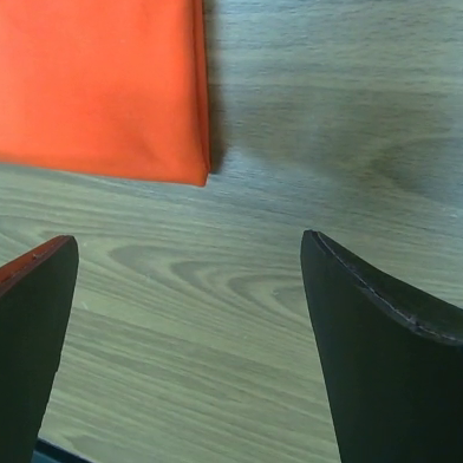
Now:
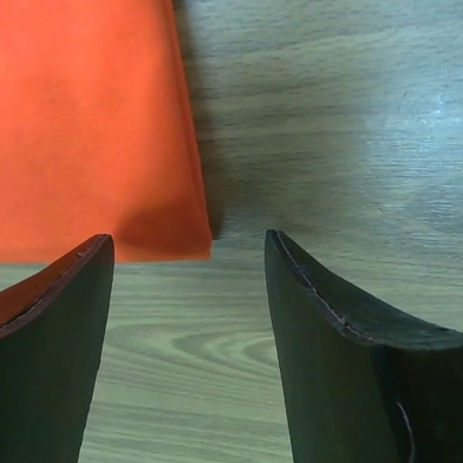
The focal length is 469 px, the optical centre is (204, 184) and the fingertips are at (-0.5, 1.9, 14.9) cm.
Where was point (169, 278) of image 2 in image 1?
[173, 205]
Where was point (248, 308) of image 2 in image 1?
[236, 242]
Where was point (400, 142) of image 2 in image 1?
[374, 102]
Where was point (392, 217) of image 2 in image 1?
[361, 171]
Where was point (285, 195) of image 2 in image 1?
[272, 139]
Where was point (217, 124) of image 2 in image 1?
[225, 71]
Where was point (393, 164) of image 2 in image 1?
[366, 122]
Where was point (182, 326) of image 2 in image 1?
[179, 252]
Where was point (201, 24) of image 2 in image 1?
out of view
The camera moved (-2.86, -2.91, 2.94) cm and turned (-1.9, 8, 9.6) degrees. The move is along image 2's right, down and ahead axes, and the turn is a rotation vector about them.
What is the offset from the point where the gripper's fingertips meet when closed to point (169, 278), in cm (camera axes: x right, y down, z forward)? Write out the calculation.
Same point in image 1: (173, 205)
Lens distortion: small
With the camera's turn undone = (173, 205) rotated by (1.9, -8, -9.6) degrees = (109, 200)
Shift in y = 200 - 278 = -78 px
Pixels from centre = 200 - 184 = 16 px
Depth = (focal length · move down - pixels from centre · move ahead) / shift = (469 · (-2.91) - 16 · 2.94) / (-78) = (-1364.79 - 47.04) / (-78) = -1411.83 / (-78) = 18.1 cm
Right of the camera = (x - centre x) · depth / focal length = (169 - 204) · 18.1 / 469 = -1.4 cm
Down from the camera = (y - centre y) · depth / focal length = (278 - 184) · 18.1 / 469 = 3.6 cm
From the fingertips = (right, down, depth) - fingertips = (-1.4, 3.6, 18.1) - (-0.5, 1.9, 14.9) = (-0.9, 1.7, 3.2) cm
Between the fingers? no
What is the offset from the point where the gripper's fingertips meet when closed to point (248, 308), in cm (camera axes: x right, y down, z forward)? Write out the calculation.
Same point in image 1: (236, 242)
Lens distortion: small
With the camera's turn undone = (236, 242) rotated by (1.9, -8, -9.6) degrees = (179, 226)
Shift in y = 226 - 308 = -82 px
Pixels from centre = 226 - 184 = 42 px
Depth = (focal length · move down - pixels from centre · move ahead) / shift = (469 · (-2.91) - 42 · 2.94) / (-82) = (-1364.79 - 123.48) / (-82) = -1488.27 / (-82) = 18.1 cm
Right of the camera = (x - centre x) · depth / focal length = (248 - 204) · 18.1 / 469 = 1.7 cm
Down from the camera = (y - centre y) · depth / focal length = (308 - 184) · 18.1 / 469 = 4.8 cm
From the fingertips = (right, down, depth) - fingertips = (1.7, 4.8, 18.1) - (-0.5, 1.9, 14.9) = (2.2, 2.9, 3.2) cm
Between the fingers? no
